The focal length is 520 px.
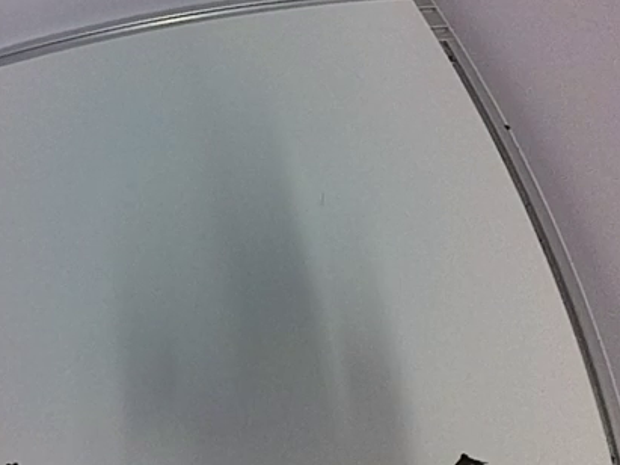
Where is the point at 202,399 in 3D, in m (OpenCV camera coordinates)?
(-0.057, 0.091, 0.269)

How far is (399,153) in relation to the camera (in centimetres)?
35.7

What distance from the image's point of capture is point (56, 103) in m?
0.367

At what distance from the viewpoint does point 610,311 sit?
11.55 inches

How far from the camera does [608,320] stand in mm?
294

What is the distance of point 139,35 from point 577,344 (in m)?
0.409

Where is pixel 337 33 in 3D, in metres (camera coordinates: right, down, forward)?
(0.026, -0.166, 0.416)

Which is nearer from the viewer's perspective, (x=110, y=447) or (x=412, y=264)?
(x=110, y=447)

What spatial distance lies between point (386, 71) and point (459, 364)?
0.755 feet

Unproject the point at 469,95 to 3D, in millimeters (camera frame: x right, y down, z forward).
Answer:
(129, -108, 394)

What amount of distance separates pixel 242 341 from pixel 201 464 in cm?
7.2

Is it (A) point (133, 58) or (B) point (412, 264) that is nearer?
(B) point (412, 264)

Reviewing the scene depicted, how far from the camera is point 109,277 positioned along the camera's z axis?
0.300 m

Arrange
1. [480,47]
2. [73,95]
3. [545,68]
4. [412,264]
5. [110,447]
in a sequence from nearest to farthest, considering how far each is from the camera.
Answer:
[110,447] → [412,264] → [545,68] → [73,95] → [480,47]

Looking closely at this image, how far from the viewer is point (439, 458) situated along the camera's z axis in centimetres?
26.1

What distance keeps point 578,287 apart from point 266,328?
20.5 centimetres

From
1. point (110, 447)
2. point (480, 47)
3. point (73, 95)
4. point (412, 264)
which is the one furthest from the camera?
point (480, 47)

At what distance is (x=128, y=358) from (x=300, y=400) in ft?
0.328

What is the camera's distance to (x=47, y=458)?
0.800ft

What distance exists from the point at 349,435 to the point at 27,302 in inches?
8.21

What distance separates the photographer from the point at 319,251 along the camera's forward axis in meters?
0.317

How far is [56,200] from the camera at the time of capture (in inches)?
12.76

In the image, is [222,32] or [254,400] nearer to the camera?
[254,400]
